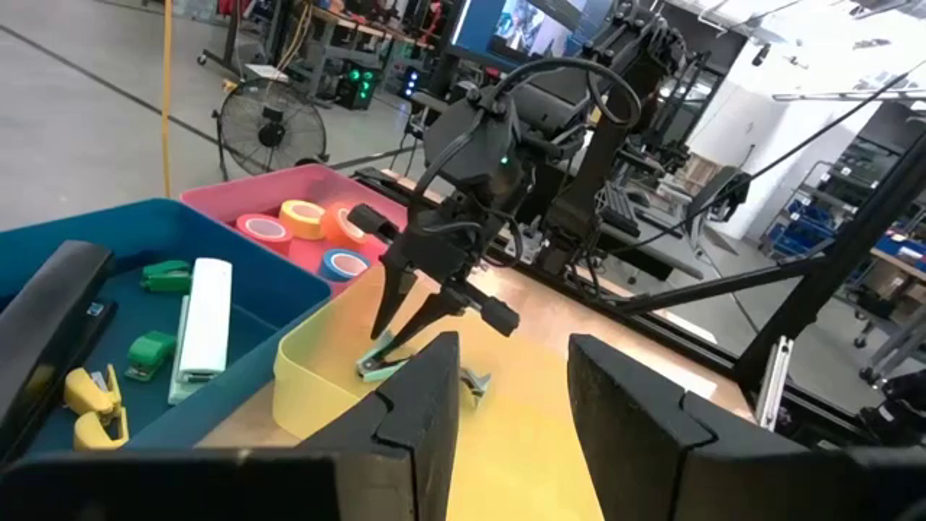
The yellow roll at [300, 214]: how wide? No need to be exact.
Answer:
2 inches
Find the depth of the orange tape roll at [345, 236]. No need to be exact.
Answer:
23 inches
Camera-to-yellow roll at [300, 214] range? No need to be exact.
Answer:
23 inches
